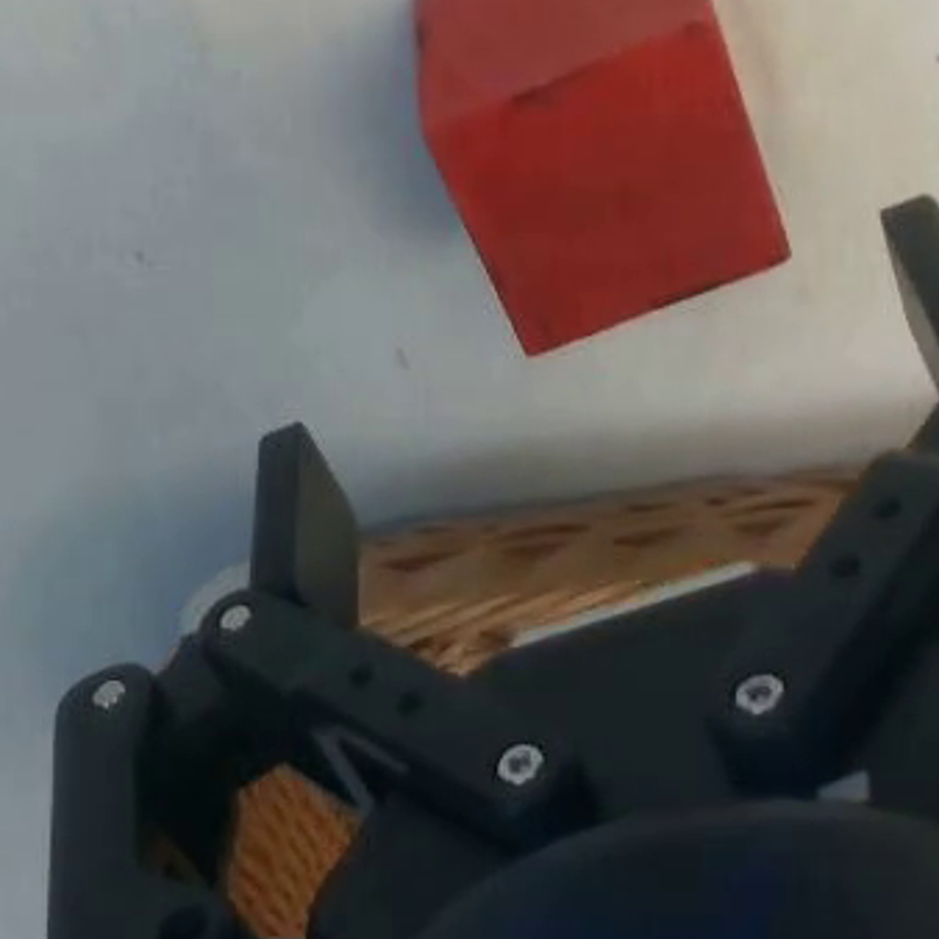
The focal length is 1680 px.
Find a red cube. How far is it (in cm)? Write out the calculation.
Location: (587, 126)
Opposite edges: (444, 177), (732, 68)
Span in the image = sqrt((732 - 444)^2 + (177 - 68)^2) = 308 px
True span: about 4.7 cm
Distance = focal length * true span / span in the image = 1680 * 4.7 / 308 = 25.6 cm
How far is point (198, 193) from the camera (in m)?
0.331
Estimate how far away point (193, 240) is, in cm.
33.8
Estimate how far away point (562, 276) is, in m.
0.286
